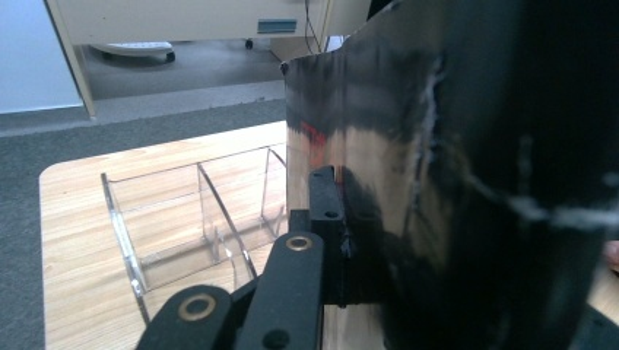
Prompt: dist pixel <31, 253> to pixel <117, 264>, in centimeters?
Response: around 86.6cm

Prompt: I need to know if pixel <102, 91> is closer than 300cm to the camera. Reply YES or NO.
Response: YES

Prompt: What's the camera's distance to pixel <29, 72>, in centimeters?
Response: around 121.2cm

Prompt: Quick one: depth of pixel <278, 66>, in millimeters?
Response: around 2124mm

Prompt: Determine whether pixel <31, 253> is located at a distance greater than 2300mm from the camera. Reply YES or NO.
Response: NO

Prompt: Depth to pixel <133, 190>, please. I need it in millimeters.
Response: around 297mm

